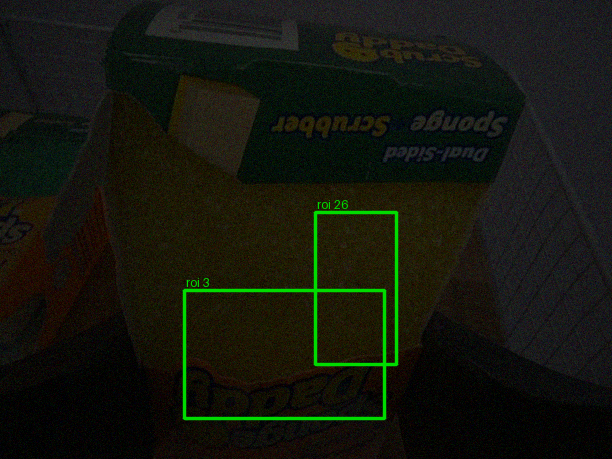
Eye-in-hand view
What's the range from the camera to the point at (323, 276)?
~8 cm
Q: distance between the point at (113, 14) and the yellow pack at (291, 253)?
~31 cm
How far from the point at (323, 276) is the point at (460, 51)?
~5 cm
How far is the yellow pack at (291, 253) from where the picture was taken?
~8 cm
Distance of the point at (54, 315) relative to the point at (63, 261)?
~2 cm
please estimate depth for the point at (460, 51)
~8 cm
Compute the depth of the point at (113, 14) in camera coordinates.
~31 cm
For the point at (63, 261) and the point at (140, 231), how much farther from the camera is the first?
~11 cm
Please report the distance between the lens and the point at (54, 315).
~18 cm
